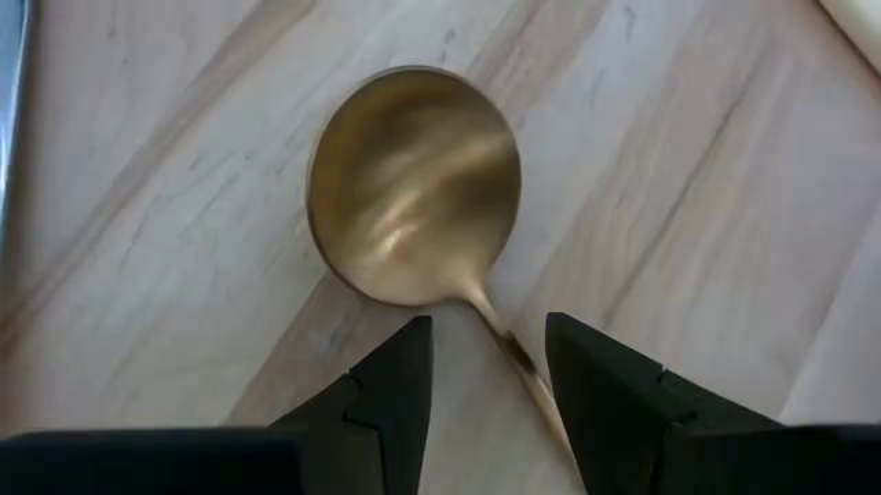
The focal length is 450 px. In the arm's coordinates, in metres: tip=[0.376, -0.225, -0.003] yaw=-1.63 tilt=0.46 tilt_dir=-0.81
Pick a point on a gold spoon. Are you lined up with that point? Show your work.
Gold spoon: at (412, 186)
Spot straight below the gripper: (484, 329)
Error right in the picture ≈ -0.020 m
Error up in the picture ≈ 0.034 m
Picture right, in the arm's axes = (cos(yaw), sin(yaw)) = (cos(-1.63), sin(-1.63)) = (-0.059, -0.998)
Picture up, in the arm's axes = (-sin(yaw), cos(yaw)) = (0.998, -0.059)
Move = error right · picture right + error up · picture up = -0.020 · (-0.059, -0.998) + 0.034 · (0.998, -0.059) = (0.035, 0.018) m
New position = tip + move = (0.376, -0.225) + (0.035, 0.018) = (0.411, -0.207) m
Length of the move = √(0.035² + 0.018²) = 0.039 m
Lined up (within 0.02 m)? 0.039 ≥ 0.02, so no
